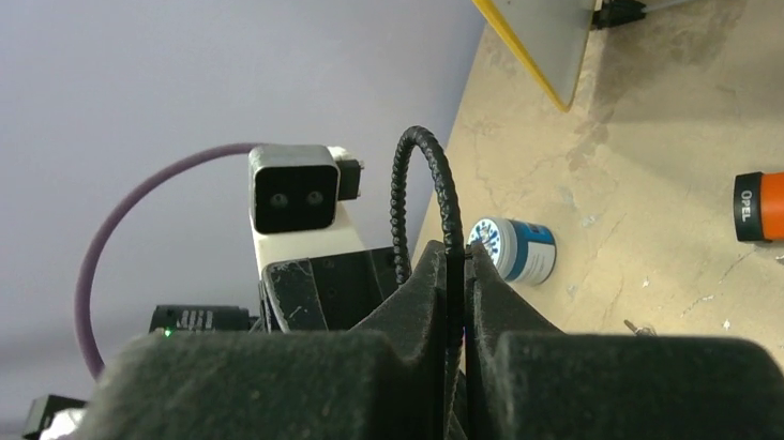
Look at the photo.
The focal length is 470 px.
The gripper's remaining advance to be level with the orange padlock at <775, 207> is 9.4 centimetres.
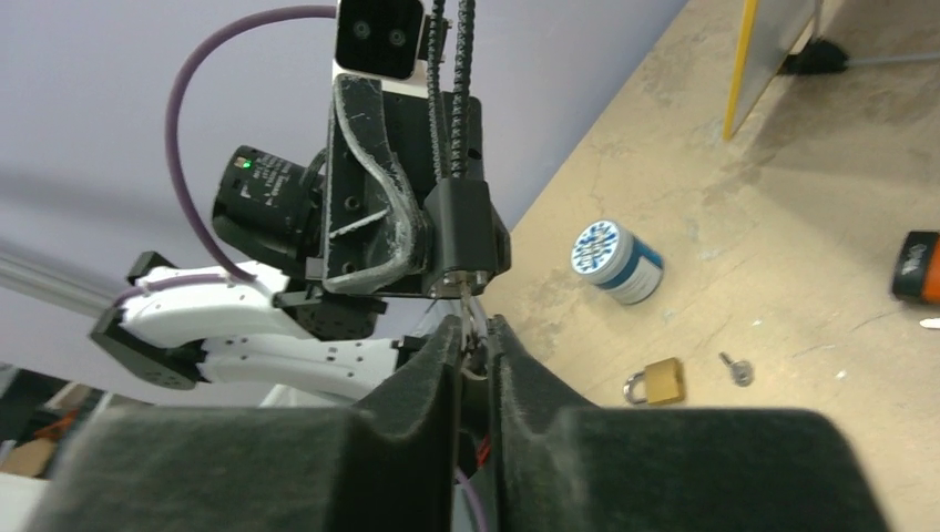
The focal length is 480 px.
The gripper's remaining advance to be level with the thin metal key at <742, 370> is 9.3 centimetres.
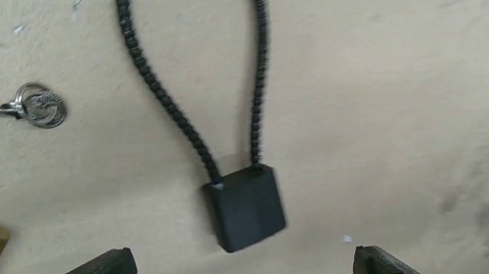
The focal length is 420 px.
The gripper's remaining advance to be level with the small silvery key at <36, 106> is 4.7 centimetres.
